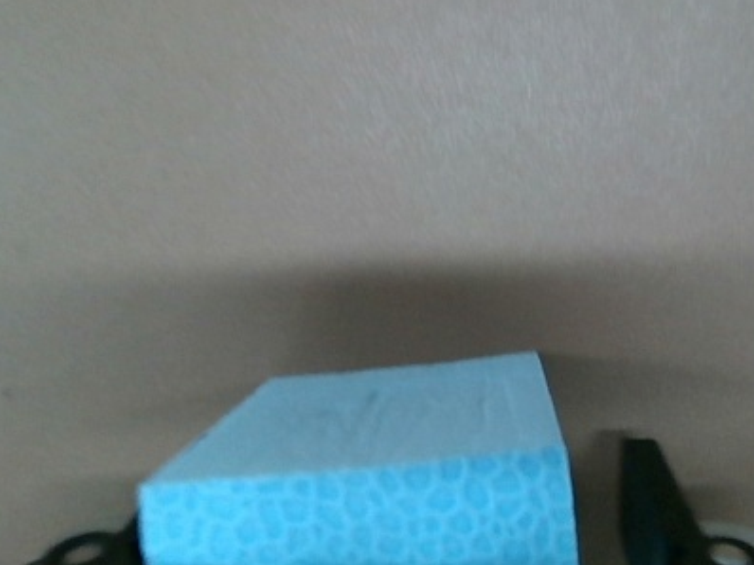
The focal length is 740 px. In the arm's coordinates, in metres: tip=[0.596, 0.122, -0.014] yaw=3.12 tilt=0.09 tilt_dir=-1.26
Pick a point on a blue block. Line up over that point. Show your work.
Blue block: pixel (370, 509)
Spot straight below the gripper: (431, 460)
Error right in the image ~ -0.002 m
Error up in the image ~ 0.018 m (measured in the arm's xy plane; from this camera angle, the point appears below the landing spot)
Image right, in the arm's axes = (cos(yaw), sin(yaw)) = (cos(3.12), sin(3.12)) = (-1.000, 0.022)
Image up, in the arm's axes = (-sin(yaw), cos(yaw)) = (-0.022, -1.000)
Move = error right * image right + error up * image up = -0.002 * (-1.000, 0.022) + 0.018 * (-0.022, -1.000) = (0.002, -0.018) m
New position = tip + move = (0.596, 0.122) + (0.002, -0.018) = (0.598, 0.104) m
Distance to move = sqrt(0.002**2 + (-0.018)**2) = 0.018 m
Lined up to begin with (within 0.02 m)? 0.018 < 0.02, so yes
